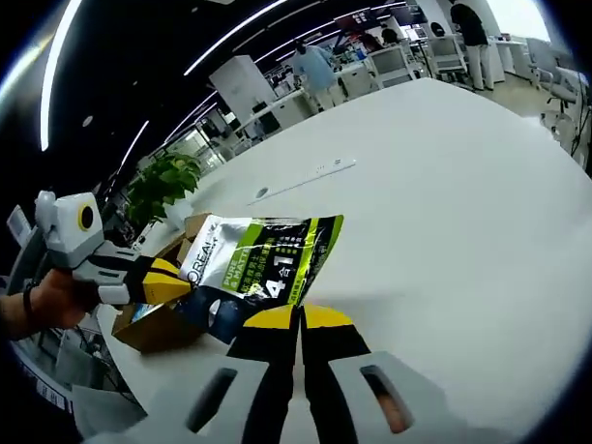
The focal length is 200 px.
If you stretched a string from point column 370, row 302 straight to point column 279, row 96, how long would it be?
5624 mm.
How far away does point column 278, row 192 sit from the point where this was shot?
480 mm.
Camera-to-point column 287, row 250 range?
158 mm.
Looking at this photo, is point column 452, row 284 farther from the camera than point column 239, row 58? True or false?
False.
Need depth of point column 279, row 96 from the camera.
4641 mm.
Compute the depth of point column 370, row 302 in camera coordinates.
190 mm.
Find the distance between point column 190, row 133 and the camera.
4995 mm.
